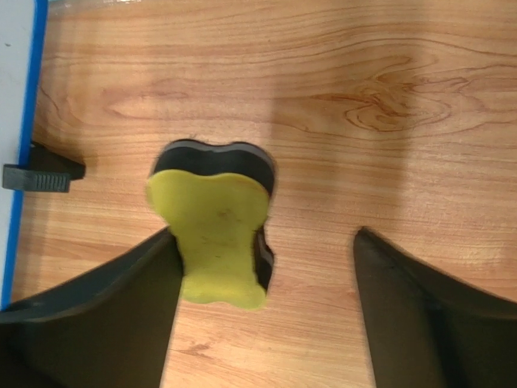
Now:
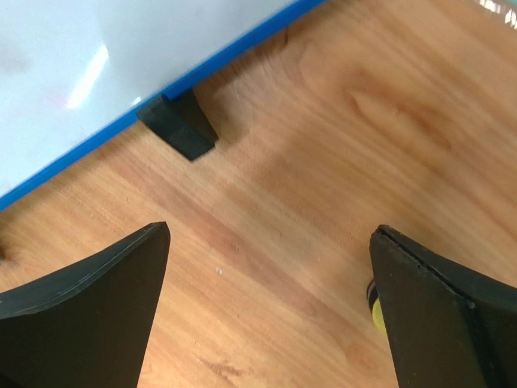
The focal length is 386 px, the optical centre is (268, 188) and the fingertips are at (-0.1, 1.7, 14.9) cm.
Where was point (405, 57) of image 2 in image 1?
[120, 62]
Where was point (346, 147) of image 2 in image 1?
[135, 143]
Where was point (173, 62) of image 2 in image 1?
[6, 147]
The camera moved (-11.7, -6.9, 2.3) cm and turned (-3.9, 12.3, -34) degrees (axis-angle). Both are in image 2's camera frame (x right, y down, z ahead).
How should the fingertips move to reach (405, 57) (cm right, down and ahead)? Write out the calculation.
In image 1: (120, 62)
Lens distortion: small
Without the rotation = (120, 62) rotated by (3.9, -12.3, 34) degrees = (135, -74)
Parallax in x = 135 - 405 = -270 px
Pixels from centre = 135 - 268 = -133 px
Depth = (focal length * move right - pixels from centre * move ahead) / parallax = (386 * (-11.7) - (-133) * 2.3) / (-270) = (-4516.2 - (-305.9)) / (-270) = -4210.3 / (-270) = 15.6 cm
Right of the camera = (x - centre x) * depth / focal length = (405 - 268) * 15.6 / 386 = 5.5 cm
Down from the camera = (y - centre y) * depth / focal length = (57 - 188) * 15.6 / 386 = -5.3 cm
Offset = (right, down, depth) - fingertips = (5.5, -5.3, 15.6) - (-0.1, 1.7, 14.9) = (5.6, -7.0, 0.7) cm
Between the fingers? no
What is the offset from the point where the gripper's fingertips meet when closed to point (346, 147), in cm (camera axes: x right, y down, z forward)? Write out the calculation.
In image 1: (135, 143)
Lens distortion: small
Without the rotation = (135, 143) rotated by (3.9, -12.3, 34) degrees = (99, 12)
Parallax in x = 99 - 346 = -247 px
Pixels from centre = 99 - 268 = -169 px
Depth = (focal length * move right - pixels from centre * move ahead) / parallax = (386 * (-11.7) - (-169) * 2.3) / (-247) = (-4516.2 - (-388.7)) / (-247) = -4127.5 / (-247) = 16.7 cm
Right of the camera = (x - centre x) * depth / focal length = (346 - 268) * 16.7 / 386 = 3.4 cm
Down from the camera = (y - centre y) * depth / focal length = (147 - 188) * 16.7 / 386 = -1.8 cm
Offset = (right, down, depth) - fingertips = (3.4, -1.8, 16.7) - (-0.1, 1.7, 14.9) = (3.5, -3.5, 1.8) cm
Between the fingers? no
